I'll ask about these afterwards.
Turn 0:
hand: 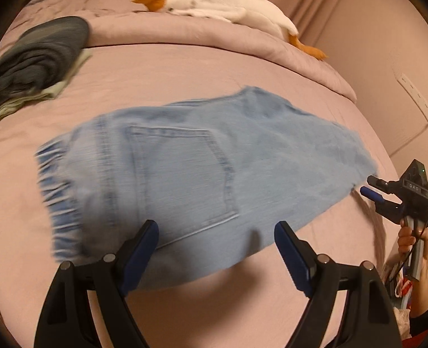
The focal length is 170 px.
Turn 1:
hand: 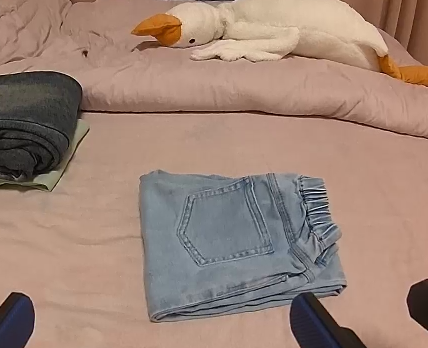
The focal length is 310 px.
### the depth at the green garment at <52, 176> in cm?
40.8 cm

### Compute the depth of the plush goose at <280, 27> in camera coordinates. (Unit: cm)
68.9 cm

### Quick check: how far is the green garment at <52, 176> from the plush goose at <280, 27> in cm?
61.5 cm

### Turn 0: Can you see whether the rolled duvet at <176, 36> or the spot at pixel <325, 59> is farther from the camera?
the spot at pixel <325, 59>

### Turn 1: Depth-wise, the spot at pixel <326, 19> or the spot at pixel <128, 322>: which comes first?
the spot at pixel <128, 322>

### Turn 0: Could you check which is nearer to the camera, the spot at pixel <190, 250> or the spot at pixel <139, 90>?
the spot at pixel <190, 250>

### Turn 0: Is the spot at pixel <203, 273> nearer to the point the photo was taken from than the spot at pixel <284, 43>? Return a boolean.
true

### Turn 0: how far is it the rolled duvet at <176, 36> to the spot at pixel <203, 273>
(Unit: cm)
47.5 cm

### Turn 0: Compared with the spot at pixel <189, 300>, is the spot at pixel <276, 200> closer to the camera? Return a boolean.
false

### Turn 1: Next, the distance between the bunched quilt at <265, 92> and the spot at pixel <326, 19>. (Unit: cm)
32.5 cm

